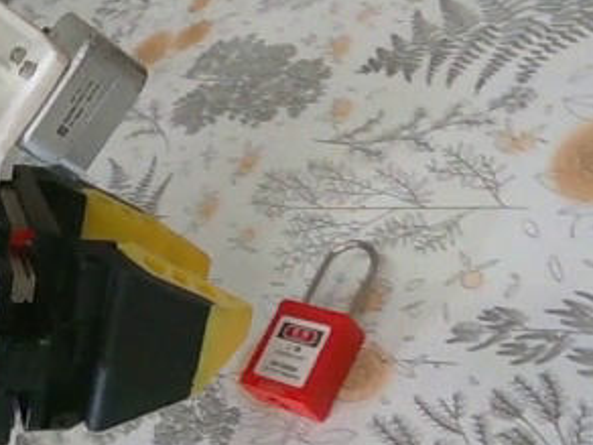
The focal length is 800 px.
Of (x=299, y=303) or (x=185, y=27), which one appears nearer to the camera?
(x=299, y=303)

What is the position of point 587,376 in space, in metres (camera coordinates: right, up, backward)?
(0.108, -0.058, -0.305)

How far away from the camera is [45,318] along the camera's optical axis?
0.239 m

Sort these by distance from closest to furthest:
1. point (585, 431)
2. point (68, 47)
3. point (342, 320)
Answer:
1. point (68, 47)
2. point (585, 431)
3. point (342, 320)

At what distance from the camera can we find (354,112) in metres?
0.455

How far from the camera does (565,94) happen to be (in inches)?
15.44

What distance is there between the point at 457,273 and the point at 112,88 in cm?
18.7

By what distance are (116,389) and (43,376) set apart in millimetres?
27

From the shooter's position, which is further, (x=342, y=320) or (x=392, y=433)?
(x=342, y=320)

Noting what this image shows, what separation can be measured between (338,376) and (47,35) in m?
0.188

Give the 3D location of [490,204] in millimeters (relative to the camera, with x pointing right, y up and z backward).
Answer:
(88, 8, -372)

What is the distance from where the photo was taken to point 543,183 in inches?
14.44

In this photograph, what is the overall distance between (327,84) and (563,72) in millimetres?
138

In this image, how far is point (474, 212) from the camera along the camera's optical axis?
1.228 feet

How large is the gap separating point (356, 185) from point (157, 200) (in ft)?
0.453

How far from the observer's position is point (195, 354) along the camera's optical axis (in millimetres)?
267

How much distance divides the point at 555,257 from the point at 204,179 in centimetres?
22.0

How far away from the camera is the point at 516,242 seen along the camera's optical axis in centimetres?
35.4

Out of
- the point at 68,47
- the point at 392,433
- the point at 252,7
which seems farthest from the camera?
the point at 252,7

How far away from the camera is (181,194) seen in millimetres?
484

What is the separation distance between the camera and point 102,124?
238 mm

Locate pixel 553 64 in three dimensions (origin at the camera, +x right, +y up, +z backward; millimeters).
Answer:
(127, 79, -408)

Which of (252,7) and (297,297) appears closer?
(297,297)
